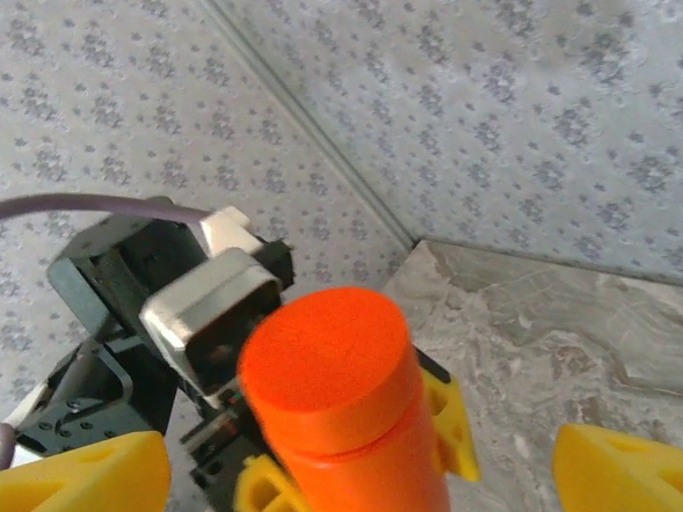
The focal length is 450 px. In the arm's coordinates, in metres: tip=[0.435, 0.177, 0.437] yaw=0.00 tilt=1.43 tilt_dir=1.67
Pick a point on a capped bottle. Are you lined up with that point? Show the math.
Capped bottle: pixel (342, 393)
Spot straight below the gripper: below the image
Offset right in the image ≈ -0.007 m
Offset up in the image ≈ 0.021 m
Image right, in the arm's axes = (cos(yaw), sin(yaw)) = (cos(0.00), sin(0.00)) = (1.000, 0.000)
Image up, in the arm's axes = (-sin(yaw), cos(yaw)) = (0.000, 1.000)
Move = offset right × image right + offset up × image up = -0.007 × (1.000, 0.000) + 0.021 × (0.000, 1.000) = (-0.007, 0.021) m
Goal = tip + move = (0.435, 0.177) + (-0.007, 0.021) = (0.428, 0.198) m
Length of the move = √((-0.007)² + 0.021²) = 0.022 m
Lined up (within 0.02 m)? 0.022 ≥ 0.02, so no
